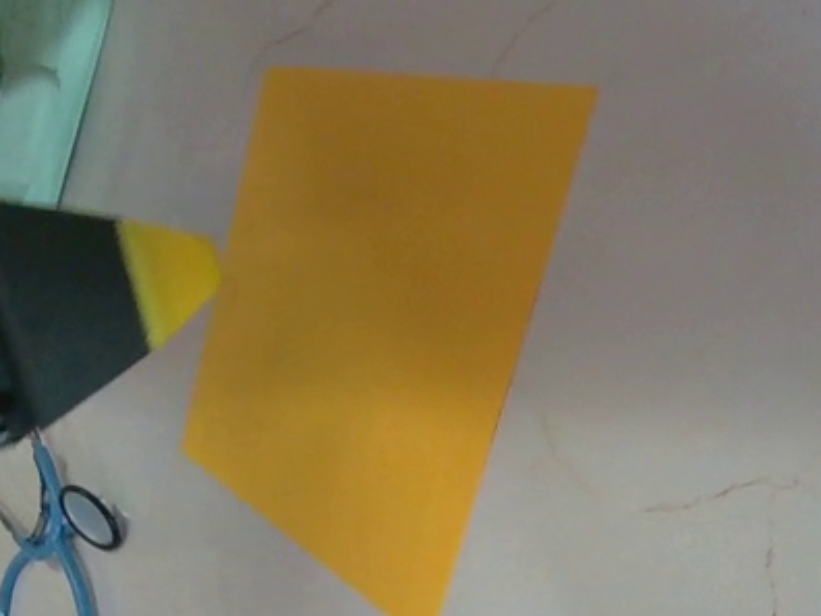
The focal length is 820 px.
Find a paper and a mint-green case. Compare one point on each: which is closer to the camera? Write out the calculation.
Paper: pixel (401, 198), depth ≈ 31.4 cm
Mint-green case: pixel (11, 23), depth ≈ 48.7 cm
Compare the depths: 31.4 < 48.7
Answer: paper
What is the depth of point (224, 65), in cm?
41.5
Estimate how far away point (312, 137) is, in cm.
35.7
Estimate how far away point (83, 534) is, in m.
0.48
